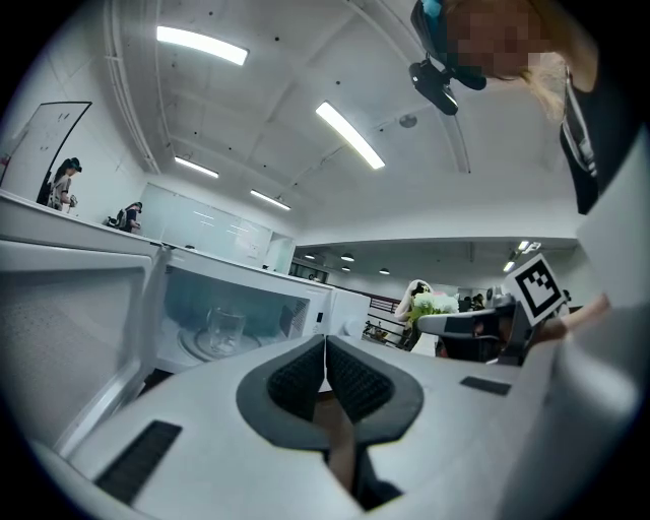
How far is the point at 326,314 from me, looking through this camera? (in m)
~0.323 m.
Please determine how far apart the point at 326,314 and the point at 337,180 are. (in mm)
~4268 mm.
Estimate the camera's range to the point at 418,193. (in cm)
~268.0 cm.
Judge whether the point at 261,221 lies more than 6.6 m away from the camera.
No.
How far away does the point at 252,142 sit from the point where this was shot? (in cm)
~306.6 cm.
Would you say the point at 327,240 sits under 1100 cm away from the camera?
Yes.
